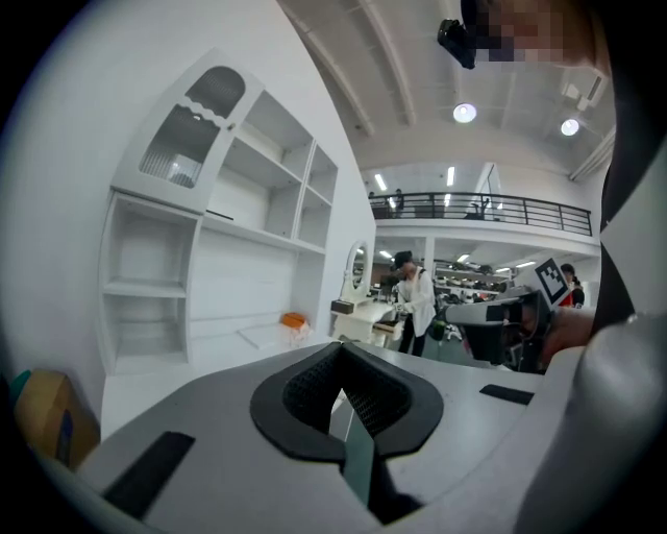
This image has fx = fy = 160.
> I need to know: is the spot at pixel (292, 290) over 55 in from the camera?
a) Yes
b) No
b
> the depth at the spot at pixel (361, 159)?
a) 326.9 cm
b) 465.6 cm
b
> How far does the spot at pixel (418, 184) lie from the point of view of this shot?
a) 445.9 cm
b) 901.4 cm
a
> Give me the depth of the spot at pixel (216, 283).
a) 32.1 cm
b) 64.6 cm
b
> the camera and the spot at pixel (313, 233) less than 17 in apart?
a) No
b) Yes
a
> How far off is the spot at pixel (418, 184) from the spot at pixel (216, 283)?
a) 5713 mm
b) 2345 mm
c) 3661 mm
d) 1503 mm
a
